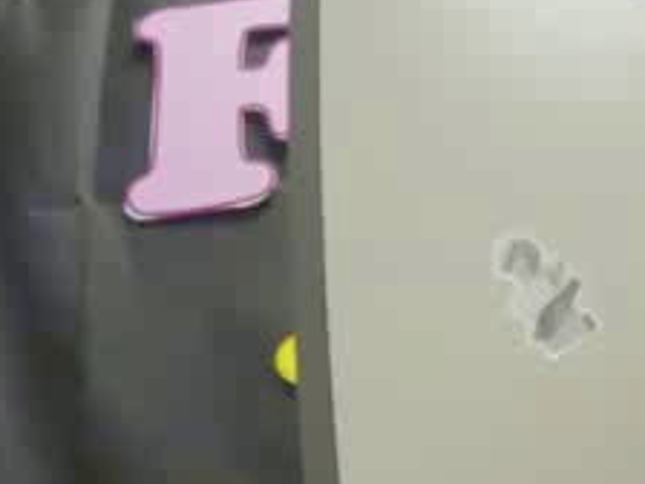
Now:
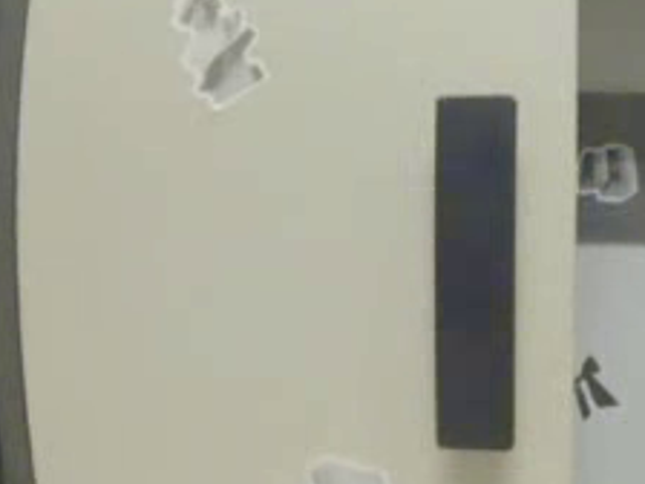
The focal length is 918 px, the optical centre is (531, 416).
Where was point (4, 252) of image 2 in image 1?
out of view
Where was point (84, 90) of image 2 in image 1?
[401, 337]
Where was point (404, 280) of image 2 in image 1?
out of view
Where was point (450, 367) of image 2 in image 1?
out of view
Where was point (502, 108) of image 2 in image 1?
out of view
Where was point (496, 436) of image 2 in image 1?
out of view
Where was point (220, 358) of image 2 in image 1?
out of view
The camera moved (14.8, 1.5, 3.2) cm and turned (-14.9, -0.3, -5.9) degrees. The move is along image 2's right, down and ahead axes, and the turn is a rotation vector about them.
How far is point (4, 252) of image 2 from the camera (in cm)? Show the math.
In image 1: out of view, so can't triangulate
Depth by eye ≈ 35.9 cm
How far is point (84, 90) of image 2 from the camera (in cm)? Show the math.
In image 1: (401, 337)
Lens distortion: too large to triangulate
Depth by eye ≈ 34.2 cm
